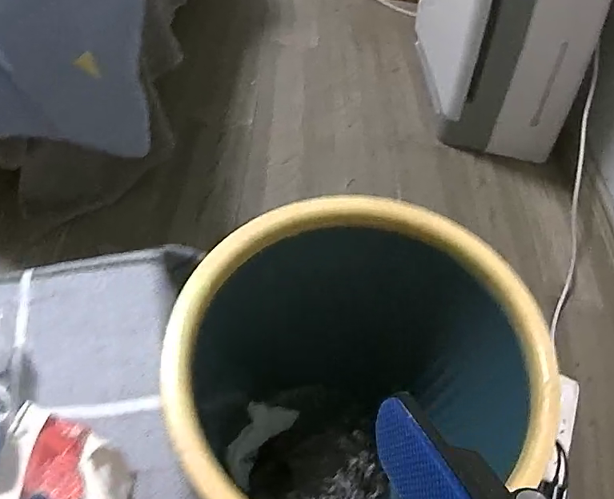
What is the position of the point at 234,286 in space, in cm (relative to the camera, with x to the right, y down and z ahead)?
(-4.9, 2.5, 32.9)

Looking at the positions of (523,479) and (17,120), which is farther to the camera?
(17,120)

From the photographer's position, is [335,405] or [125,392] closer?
[125,392]

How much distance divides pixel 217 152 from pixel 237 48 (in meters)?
0.347

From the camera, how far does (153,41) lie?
0.683 m

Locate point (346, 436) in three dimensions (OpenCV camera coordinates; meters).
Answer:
(0.046, 0.184, 0.472)

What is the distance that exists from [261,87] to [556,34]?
549 mm

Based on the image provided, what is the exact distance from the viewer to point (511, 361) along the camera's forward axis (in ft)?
1.077

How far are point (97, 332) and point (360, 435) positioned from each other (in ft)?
0.946

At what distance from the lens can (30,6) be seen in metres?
0.390

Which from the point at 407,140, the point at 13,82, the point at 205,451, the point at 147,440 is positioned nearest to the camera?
the point at 205,451

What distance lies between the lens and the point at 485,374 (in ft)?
1.182

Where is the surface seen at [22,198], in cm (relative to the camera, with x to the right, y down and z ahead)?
(-40.5, -7.9, 62.3)

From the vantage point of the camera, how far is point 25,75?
434 mm

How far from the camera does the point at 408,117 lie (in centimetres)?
89.3

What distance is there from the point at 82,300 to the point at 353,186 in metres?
0.514

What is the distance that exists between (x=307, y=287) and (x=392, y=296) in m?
0.074

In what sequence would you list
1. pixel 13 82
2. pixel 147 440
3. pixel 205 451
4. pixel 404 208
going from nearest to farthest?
pixel 205 451 < pixel 147 440 < pixel 404 208 < pixel 13 82

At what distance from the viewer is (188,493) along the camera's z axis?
251mm

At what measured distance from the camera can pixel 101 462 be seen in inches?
8.82

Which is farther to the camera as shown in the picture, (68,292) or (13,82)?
(13,82)

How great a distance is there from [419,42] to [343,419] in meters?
0.839

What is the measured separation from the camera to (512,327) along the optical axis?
329 millimetres
